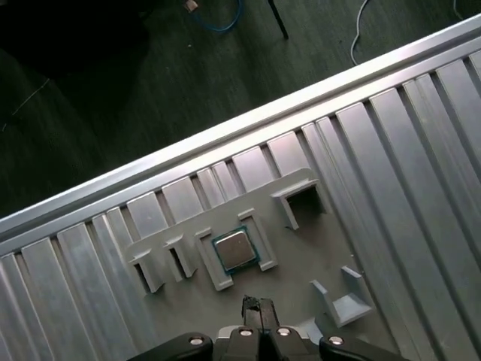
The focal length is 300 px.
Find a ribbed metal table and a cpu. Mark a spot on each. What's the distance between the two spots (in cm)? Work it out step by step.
Ribbed metal table: at (421, 150), depth ≈ 31.2 cm
Cpu: at (234, 250), depth ≈ 28.5 cm
Difference in the image plane ≈ 22.1 cm
Depth difference = 31.2 − 28.5 = 2.7 cm
Total distance = √(difference in the image plane² + depth difference²) = √(22.1² + 2.7²) = 22.3 cm
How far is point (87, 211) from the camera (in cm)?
30.7
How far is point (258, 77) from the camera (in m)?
1.163
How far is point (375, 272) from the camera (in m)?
0.306
